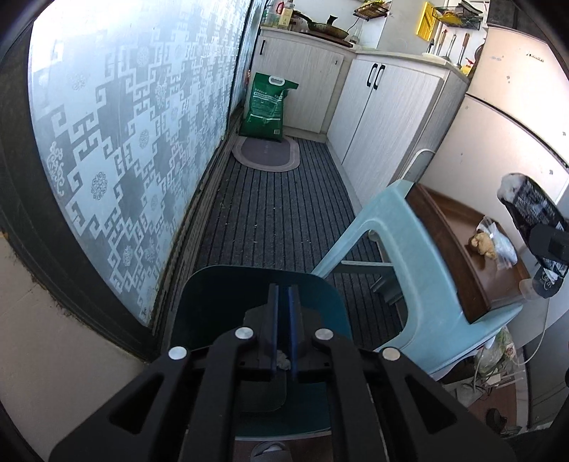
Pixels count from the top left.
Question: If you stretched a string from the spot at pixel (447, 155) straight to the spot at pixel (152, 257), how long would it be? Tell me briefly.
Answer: Close to 765mm.

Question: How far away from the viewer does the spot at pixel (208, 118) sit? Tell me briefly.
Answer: 546mm or so.

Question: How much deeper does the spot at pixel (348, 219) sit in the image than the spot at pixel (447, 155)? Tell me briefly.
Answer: Roughly 429mm farther from the camera.

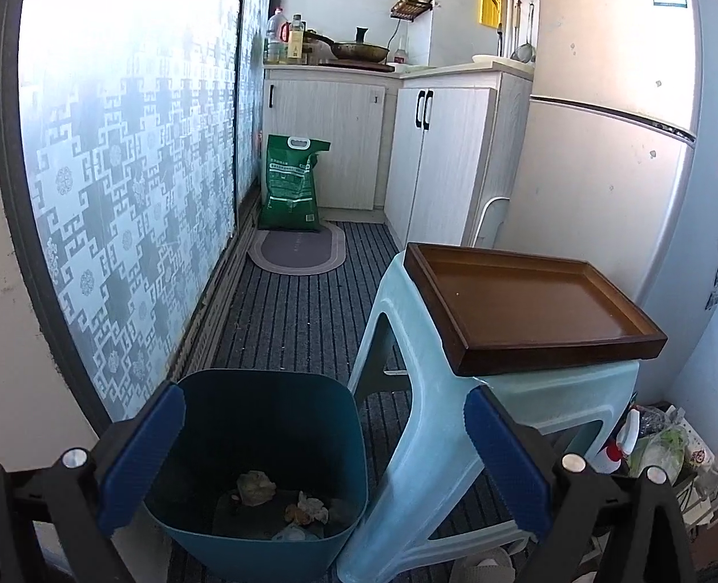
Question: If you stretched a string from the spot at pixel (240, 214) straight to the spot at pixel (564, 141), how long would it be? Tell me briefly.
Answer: Close to 1134mm.

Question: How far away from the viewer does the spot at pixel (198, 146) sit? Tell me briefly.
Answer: 651mm or so.

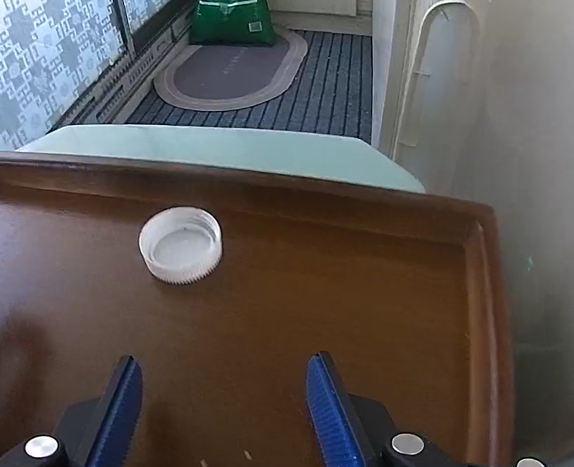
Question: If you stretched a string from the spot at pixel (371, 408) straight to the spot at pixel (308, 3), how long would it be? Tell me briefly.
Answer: Close to 1399mm.

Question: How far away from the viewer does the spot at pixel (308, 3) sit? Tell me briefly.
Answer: 1255mm or so.

